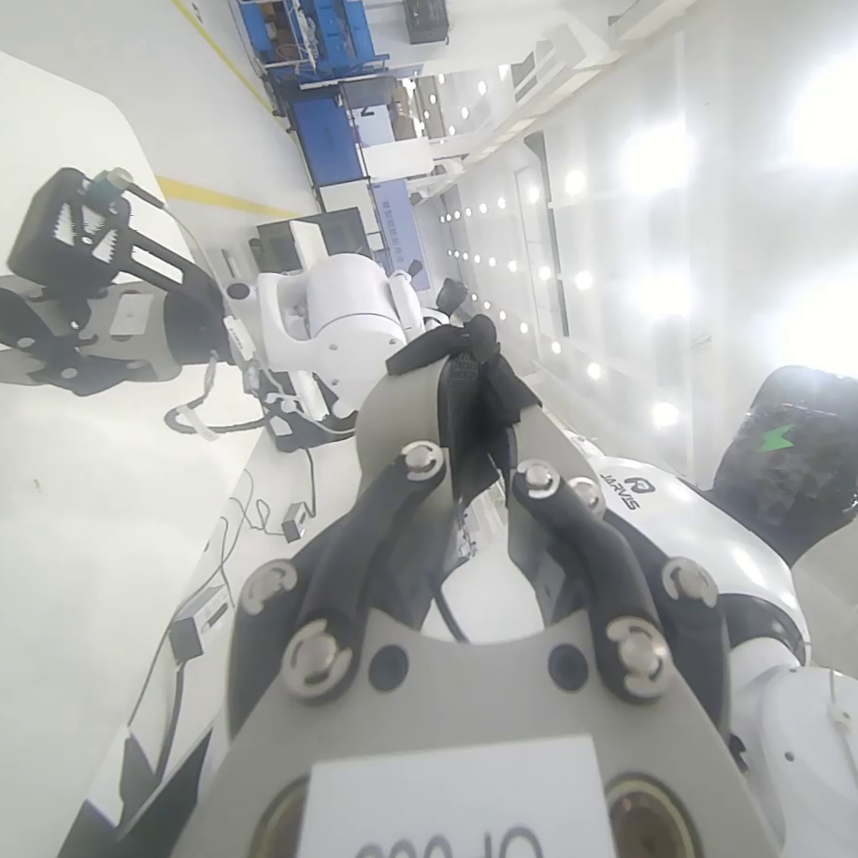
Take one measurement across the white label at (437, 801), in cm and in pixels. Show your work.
Real size ≈ 3.6 cm
Edges: (303, 801), (605, 801)
Apparent size = 605 − 303 = 302 px
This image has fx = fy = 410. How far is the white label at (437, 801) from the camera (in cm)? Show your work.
Depth = focal length × real size / apparent size = 410 × 3.6 / 302 = 4.9 cm
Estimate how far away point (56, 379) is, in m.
0.277
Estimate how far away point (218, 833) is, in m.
0.048
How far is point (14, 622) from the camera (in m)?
0.309
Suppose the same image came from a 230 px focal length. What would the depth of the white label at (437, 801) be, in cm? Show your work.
Depth = focal length × real size / apparent size = 230 × 3.6 / 302 = 2.7 cm
